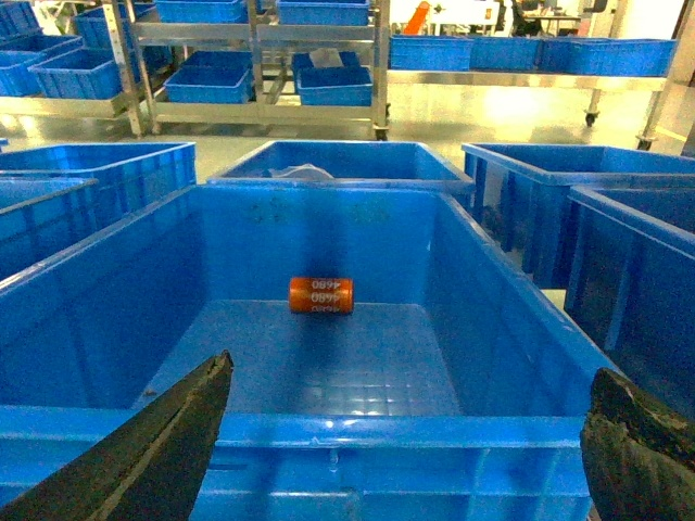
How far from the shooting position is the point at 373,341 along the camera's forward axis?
509mm

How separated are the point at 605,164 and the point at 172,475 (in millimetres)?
1074

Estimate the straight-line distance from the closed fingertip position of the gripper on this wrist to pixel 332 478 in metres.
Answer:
0.10

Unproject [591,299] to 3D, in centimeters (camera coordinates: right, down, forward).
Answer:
(28.6, 3.4, 52.6)

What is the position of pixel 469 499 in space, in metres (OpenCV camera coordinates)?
(0.048, 0.096, 0.182)

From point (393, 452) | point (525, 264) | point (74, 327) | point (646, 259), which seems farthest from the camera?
point (525, 264)

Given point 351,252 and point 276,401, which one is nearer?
point 276,401

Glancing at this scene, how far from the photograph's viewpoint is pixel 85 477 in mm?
66

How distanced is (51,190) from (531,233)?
66.1cm

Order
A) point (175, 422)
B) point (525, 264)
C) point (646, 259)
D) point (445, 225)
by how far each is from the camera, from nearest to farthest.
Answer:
point (175, 422), point (646, 259), point (445, 225), point (525, 264)

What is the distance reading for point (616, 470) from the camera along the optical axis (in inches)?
3.42

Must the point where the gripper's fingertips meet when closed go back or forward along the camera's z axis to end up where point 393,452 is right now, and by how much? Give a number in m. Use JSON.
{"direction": "forward", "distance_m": 0.072}

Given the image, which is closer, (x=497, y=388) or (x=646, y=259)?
(x=497, y=388)

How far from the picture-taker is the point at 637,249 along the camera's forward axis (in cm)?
42.3

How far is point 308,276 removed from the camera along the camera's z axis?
0.58 m

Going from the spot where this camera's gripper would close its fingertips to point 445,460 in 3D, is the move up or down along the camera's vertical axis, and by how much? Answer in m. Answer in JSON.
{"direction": "down", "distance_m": 0.054}

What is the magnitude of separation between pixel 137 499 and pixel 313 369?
396mm

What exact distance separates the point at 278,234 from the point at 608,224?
15.09 inches

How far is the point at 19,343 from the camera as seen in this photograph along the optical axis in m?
0.26

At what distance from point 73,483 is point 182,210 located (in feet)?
1.54

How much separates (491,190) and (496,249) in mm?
514

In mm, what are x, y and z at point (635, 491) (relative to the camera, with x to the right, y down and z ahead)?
(53, 41, 82)

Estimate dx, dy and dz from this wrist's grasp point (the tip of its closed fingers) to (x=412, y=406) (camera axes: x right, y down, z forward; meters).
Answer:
(0.045, 0.105, 0.309)

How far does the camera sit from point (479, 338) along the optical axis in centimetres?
34.6

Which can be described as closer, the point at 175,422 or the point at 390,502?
the point at 175,422

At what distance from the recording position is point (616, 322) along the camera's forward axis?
46.8 cm

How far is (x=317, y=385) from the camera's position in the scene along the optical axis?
0.44 meters
